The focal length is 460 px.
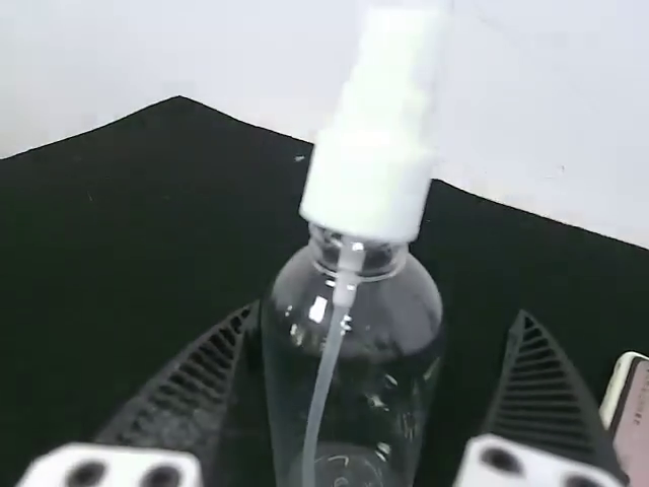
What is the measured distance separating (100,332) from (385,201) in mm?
175

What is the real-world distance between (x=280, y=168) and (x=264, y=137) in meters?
0.051

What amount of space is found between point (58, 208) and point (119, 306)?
0.342 ft

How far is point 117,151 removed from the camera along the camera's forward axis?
345 millimetres

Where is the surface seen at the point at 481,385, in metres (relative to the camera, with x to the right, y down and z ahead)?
(0.068, 0.061, 0.193)

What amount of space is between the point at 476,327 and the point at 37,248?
9.15 inches

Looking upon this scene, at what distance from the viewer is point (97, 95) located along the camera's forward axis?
54.2 centimetres

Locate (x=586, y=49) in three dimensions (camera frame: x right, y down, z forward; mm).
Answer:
(144, -101, 247)

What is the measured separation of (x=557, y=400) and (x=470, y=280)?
16.2cm

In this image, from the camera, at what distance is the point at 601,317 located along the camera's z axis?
0.734ft

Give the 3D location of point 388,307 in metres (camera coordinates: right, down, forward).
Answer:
(0.014, 0.014, 0.095)

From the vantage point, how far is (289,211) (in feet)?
0.952

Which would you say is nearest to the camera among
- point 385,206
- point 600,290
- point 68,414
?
point 385,206

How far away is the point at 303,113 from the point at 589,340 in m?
0.266

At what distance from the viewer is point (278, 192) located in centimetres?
30.8

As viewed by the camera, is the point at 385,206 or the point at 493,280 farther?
the point at 493,280

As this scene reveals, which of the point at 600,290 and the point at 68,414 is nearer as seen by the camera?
the point at 68,414

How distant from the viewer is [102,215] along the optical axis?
279 millimetres

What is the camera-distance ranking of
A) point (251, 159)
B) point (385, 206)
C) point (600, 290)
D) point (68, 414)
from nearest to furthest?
point (385, 206) → point (68, 414) → point (600, 290) → point (251, 159)

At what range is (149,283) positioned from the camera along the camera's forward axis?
0.764 feet

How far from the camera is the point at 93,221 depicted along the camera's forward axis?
272 mm

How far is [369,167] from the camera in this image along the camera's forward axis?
3.01 inches
